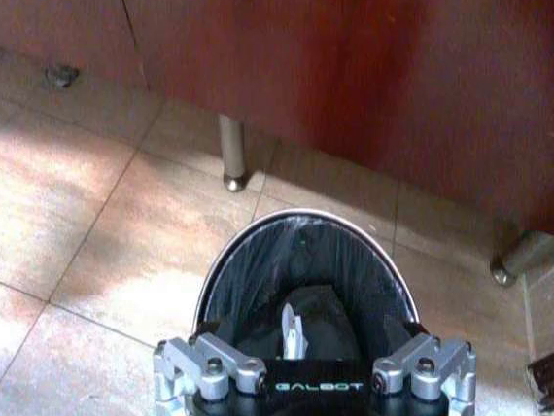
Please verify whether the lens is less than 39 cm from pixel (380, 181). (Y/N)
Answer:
N
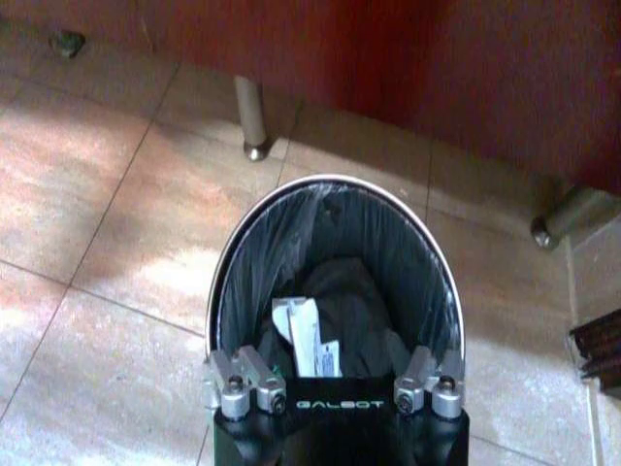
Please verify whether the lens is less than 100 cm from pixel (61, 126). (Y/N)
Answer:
Y
